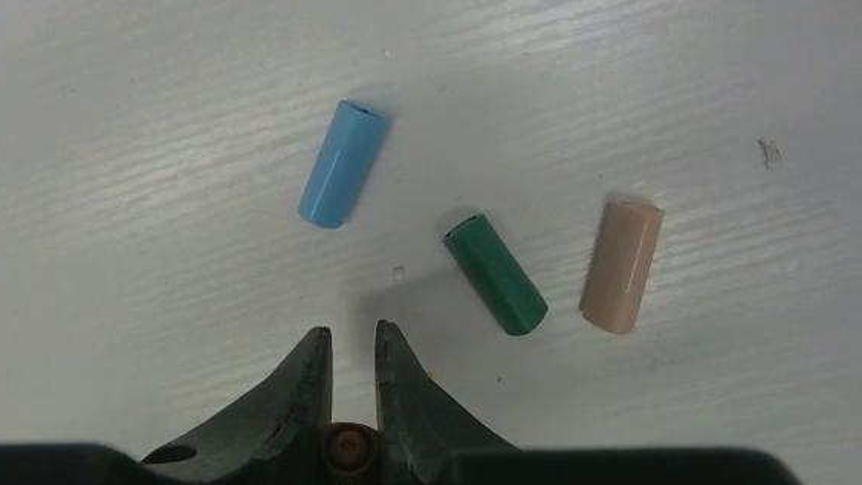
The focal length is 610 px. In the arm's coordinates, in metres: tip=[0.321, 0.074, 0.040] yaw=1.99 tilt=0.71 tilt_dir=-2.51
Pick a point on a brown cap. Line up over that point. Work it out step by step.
Brown cap: at (628, 233)
Spot straight below the gripper: (365, 323)
Error right in the picture ≈ 0.065 m
Error up in the picture ≈ 0.026 m
Picture right, in the arm's axes = (cos(yaw), sin(yaw)) = (cos(1.99), sin(1.99)) = (-0.407, 0.913)
Picture up, in the arm's axes = (-sin(yaw), cos(yaw)) = (-0.913, -0.407)
Move = error right × picture right + error up × picture up = 0.065 × (-0.407, 0.913) + 0.026 × (-0.913, -0.407) = (-0.050, 0.049) m
Target = tip + move = (0.321, 0.074) + (-0.050, 0.049) = (0.271, 0.123) m
Length of the move = √((-0.050)² + 0.049²) = 0.070 m
Already lined up (within 0.02 m)? 0.070 ≥ 0.02, so no
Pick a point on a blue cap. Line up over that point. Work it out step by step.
Blue cap: at (358, 130)
Spot straight below the gripper: (365, 323)
Error right in the picture ≈ 0.002 m
Error up in the picture ≈ 0.051 m
Picture right, in the arm's axes = (cos(yaw), sin(yaw)) = (cos(1.99), sin(1.99)) = (-0.407, 0.913)
Picture up, in the arm's axes = (-sin(yaw), cos(yaw)) = (-0.913, -0.407)
Move = error right × picture right + error up × picture up = 0.002 × (-0.407, 0.913) + 0.051 × (-0.913, -0.407) = (-0.047, -0.019) m
Target = tip + move = (0.321, 0.074) + (-0.047, -0.019) = (0.274, 0.055) m
Length of the move = √((-0.047)² + (-0.019)²) = 0.051 m
Already lined up (within 0.02 m)? 0.051 ≥ 0.02, so no
